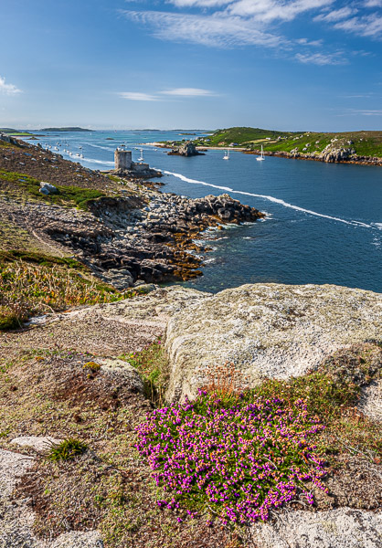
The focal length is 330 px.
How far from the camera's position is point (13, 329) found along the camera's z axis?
13.7 meters

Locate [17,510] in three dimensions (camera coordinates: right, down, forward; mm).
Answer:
(-2696, 3677, 5094)

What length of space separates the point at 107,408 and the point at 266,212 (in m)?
71.1

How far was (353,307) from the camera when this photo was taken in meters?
10.2

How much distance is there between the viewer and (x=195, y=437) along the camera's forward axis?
6.18m

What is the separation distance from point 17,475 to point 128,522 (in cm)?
216

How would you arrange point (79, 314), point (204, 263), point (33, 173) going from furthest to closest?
point (33, 173) → point (204, 263) → point (79, 314)

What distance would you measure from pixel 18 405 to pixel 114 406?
234cm

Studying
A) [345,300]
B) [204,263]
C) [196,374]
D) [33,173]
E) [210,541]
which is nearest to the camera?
[210,541]

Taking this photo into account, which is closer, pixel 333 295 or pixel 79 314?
pixel 333 295

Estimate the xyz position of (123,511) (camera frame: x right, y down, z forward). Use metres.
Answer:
(-1.05, 3.73, 5.13)

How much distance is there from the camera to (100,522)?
499 cm

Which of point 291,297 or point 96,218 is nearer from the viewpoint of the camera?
point 291,297

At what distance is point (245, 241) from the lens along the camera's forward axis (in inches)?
2195

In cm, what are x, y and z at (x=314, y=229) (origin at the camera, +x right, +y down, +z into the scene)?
(2341, -838, 6188)

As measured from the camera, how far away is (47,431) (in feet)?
22.2

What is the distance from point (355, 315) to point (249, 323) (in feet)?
10.5

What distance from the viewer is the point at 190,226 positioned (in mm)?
61031

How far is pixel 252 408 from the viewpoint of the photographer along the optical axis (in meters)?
6.76

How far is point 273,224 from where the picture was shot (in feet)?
215

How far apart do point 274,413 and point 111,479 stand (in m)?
3.34

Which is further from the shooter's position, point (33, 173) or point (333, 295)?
point (33, 173)

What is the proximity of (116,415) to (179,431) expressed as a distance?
1.69 metres
